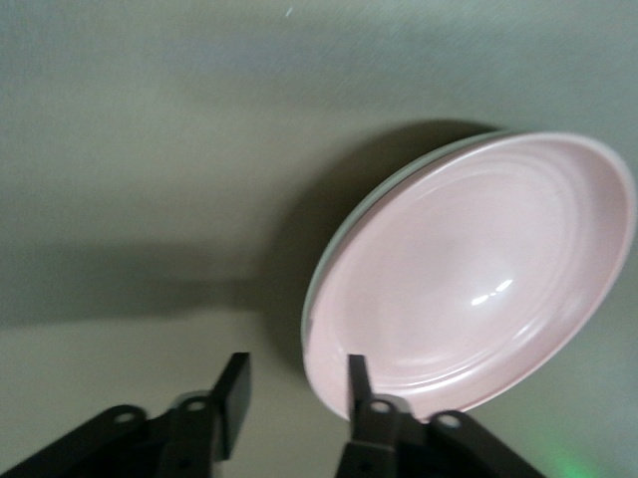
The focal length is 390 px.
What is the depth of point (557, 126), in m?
0.21
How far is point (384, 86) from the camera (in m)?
0.17
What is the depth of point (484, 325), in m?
0.25
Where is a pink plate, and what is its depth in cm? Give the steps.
Pixel: (477, 259)
Opposite edges: (312, 386), (618, 157)
Apparent size = √((618 - 312)² + (386 - 157)²) = 382 px
Actual size ≈ 19.9 cm
Distance from the camera = focal length × actual size / apparent size = 390 × 19.9 / 382 = 20.3 cm
